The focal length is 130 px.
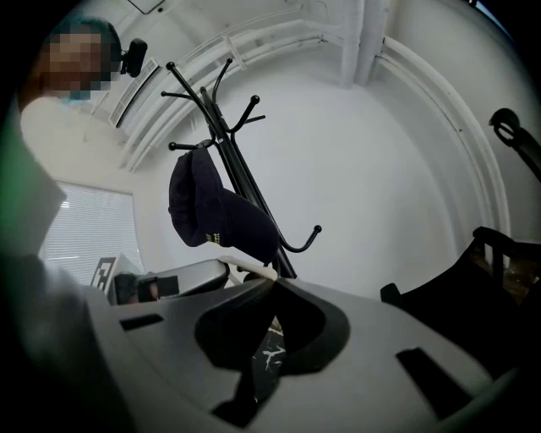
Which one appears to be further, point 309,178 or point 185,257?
point 185,257

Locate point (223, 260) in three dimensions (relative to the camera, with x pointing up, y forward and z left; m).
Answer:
(-0.053, 0.138, 0.058)

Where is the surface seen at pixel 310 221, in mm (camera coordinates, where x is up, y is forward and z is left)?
(-53, 848, -255)

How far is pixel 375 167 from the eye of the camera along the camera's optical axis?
28.78 inches

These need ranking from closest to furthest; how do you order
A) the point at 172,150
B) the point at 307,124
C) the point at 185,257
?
1. the point at 172,150
2. the point at 307,124
3. the point at 185,257

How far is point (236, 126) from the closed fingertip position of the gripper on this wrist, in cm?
32.0

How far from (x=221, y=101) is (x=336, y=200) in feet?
5.528

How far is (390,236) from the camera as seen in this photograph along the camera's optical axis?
68.5 centimetres

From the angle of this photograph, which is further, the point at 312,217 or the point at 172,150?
the point at 312,217

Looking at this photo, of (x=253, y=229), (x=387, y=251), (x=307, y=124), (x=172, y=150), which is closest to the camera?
(x=253, y=229)

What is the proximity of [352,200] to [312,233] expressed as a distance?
2.123 ft

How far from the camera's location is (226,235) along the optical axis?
0.621 feet

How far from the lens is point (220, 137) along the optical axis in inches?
10.85

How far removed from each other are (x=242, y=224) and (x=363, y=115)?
126.9 centimetres

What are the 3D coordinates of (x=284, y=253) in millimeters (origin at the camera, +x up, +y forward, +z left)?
(-78, 248, -23)

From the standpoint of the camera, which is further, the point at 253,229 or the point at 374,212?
the point at 374,212

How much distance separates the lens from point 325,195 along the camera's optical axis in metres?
0.827

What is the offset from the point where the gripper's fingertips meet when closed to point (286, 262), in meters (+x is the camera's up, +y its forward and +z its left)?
(-0.041, 0.132, -0.032)

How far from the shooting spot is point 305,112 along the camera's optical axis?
2.916 feet

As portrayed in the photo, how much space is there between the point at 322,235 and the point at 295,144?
0.704 meters

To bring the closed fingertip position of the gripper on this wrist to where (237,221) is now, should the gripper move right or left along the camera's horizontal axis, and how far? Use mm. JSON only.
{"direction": "left", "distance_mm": 48}

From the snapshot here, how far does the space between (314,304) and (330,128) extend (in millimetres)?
1126

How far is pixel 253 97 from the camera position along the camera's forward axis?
0.226 metres

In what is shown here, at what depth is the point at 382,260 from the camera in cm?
69.0

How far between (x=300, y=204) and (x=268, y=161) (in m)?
0.423

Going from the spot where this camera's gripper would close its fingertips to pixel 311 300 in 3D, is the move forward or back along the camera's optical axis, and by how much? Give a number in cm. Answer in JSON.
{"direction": "back", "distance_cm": 4.2}

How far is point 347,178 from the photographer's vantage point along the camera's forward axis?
0.789m
